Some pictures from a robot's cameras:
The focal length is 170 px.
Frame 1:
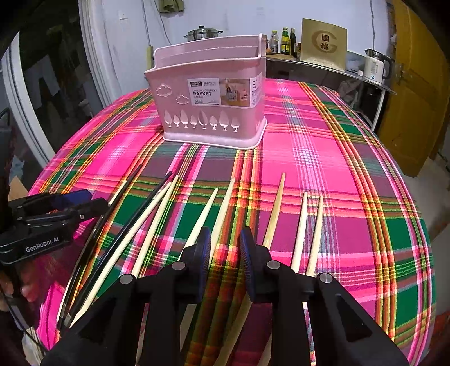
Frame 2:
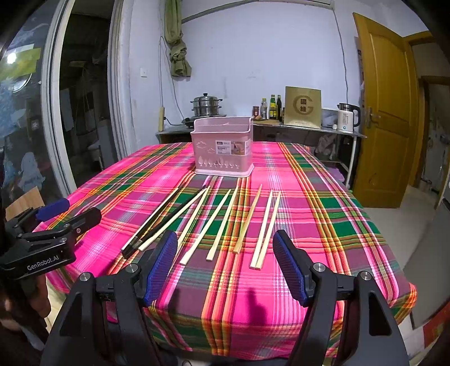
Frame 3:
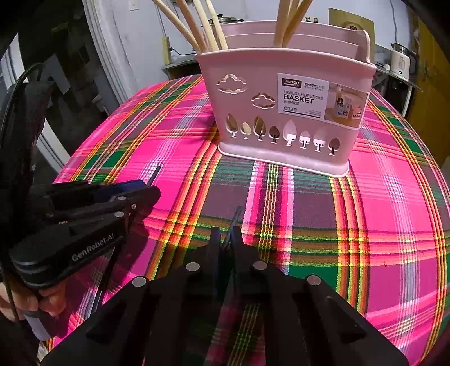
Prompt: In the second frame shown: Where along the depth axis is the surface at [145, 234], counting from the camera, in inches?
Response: 9.5 inches

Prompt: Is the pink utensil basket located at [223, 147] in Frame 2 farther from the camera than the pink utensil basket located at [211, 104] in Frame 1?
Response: yes

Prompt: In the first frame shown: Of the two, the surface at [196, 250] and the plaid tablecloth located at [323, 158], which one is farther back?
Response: the plaid tablecloth located at [323, 158]

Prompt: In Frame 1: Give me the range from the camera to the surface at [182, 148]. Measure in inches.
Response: 8.6 inches

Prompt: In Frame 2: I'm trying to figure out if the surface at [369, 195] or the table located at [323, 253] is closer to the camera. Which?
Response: the table located at [323, 253]

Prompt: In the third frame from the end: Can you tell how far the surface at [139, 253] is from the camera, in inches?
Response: 5.0 inches

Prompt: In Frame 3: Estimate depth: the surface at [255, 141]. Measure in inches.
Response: 6.4 inches

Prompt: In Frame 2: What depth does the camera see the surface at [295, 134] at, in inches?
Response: 59.8 inches

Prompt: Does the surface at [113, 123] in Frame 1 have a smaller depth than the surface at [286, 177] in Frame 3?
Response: no

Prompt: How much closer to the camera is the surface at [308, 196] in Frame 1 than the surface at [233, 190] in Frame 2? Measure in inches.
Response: 8.1 inches

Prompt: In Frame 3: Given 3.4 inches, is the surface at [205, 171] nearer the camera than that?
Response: no

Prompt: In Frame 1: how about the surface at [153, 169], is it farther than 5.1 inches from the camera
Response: yes

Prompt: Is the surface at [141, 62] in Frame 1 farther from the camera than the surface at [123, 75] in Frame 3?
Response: yes

